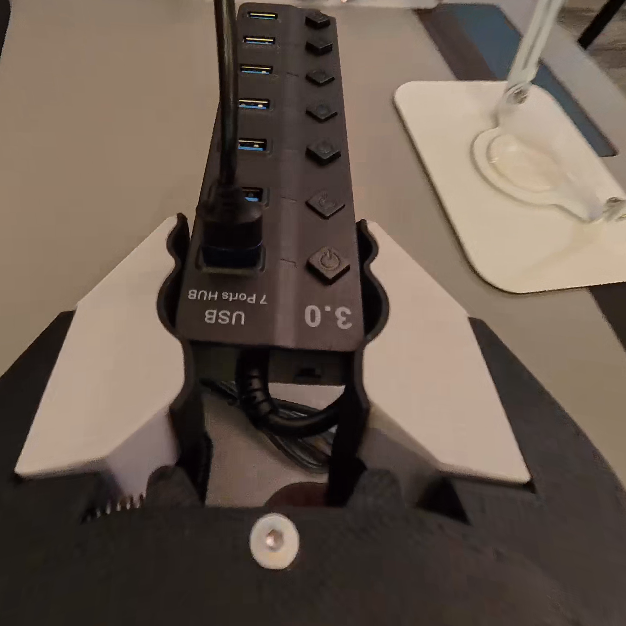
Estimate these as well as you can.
Query: How far away from the viewer does the pale grey desk at <60, 178> sit?
Result: ~10.4 inches
Query: I'm trying to figure out how much farther back the black USB hub at <286, 146> is than the spot at pixel <171, 456>. Any idea?
Result: ~1.8 inches
Query: Give the range difference of the spot at pixel <500, 78> relative to the spot at pixel <288, 436>.
Result: ~12.1 inches
Query: Which lies at a shorter distance from the camera: the spot at pixel <600, 13> or the spot at pixel <112, 136>?
Result: the spot at pixel <112, 136>
Query: Say the depth of the spot at pixel <277, 192>.
Result: ~4.4 inches
